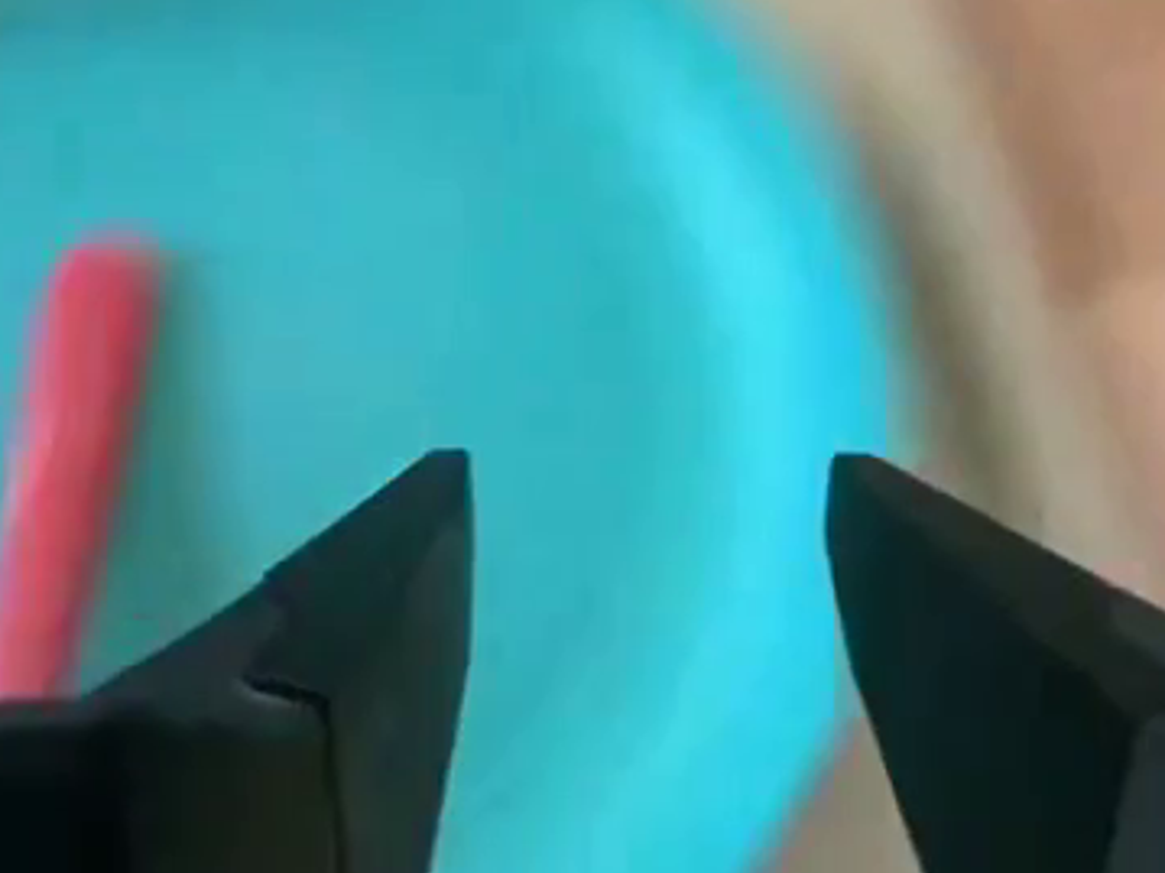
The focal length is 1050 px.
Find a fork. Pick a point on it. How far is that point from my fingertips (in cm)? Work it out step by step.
Where the fingertips would meet: at (678, 507), depth ≈ 11.0 cm
Fork: at (53, 511), depth ≈ 18.7 cm
Ahead = object depth − fingertip depth = 18.7 − 11.0 = 7.7 cm
Right of the fingertips ≈ -10.4 cm
Down from the fingertips ≈ 1.4 cm
Straight-line distance = √(ahead² + right² + down²) = √(7.7² + (-10.4)² + 1.4²) = 13.0 cm
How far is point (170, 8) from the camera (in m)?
0.229
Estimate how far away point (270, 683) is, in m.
0.061
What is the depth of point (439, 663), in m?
0.088
